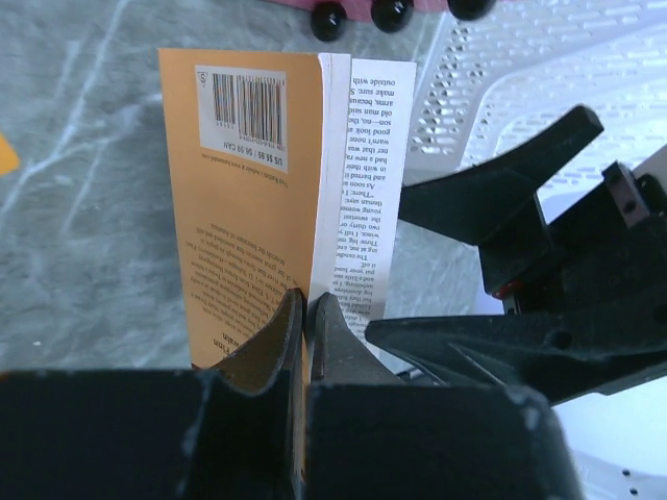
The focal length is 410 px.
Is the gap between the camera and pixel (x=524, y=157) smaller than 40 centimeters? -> yes
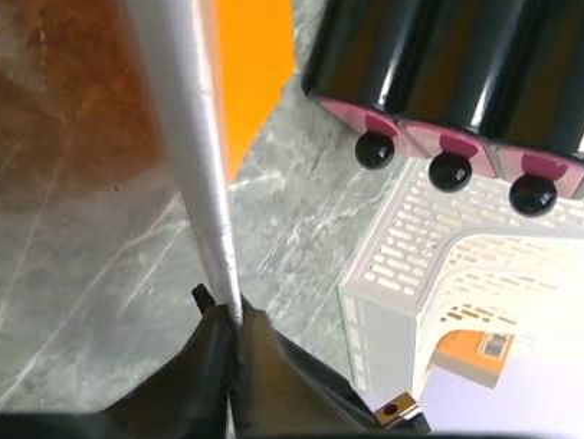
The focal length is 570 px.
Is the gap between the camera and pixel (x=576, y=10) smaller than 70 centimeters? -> yes
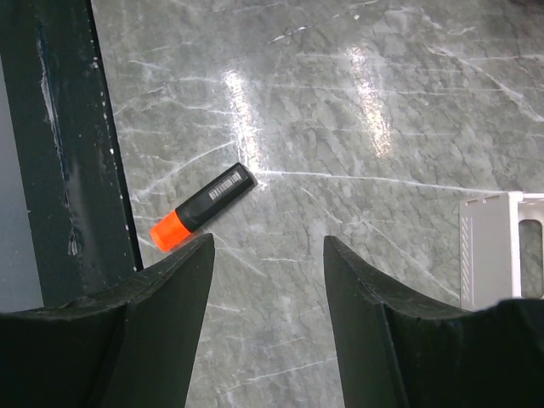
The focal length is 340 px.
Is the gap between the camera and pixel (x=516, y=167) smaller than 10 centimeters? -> no
